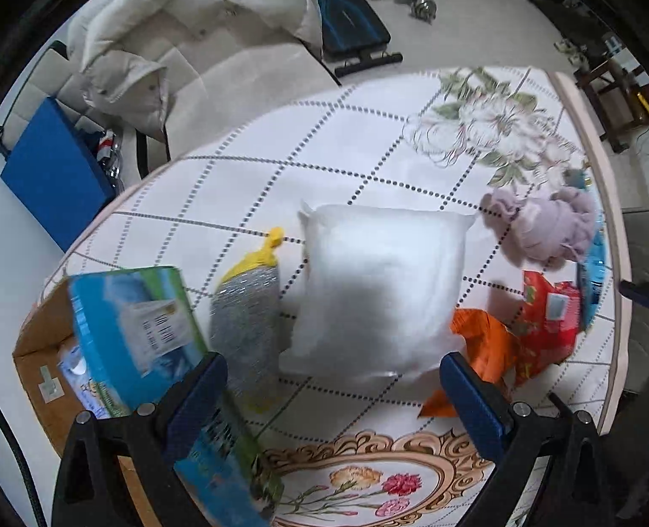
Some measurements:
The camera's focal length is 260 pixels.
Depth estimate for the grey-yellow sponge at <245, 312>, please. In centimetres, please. approximately 15.1 centimetres
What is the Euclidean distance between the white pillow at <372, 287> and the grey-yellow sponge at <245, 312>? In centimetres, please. approximately 7.8 centimetres
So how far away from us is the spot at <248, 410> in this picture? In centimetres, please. approximately 18.7 centimetres
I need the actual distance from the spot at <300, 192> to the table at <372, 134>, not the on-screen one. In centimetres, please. approximately 6.7 centimetres
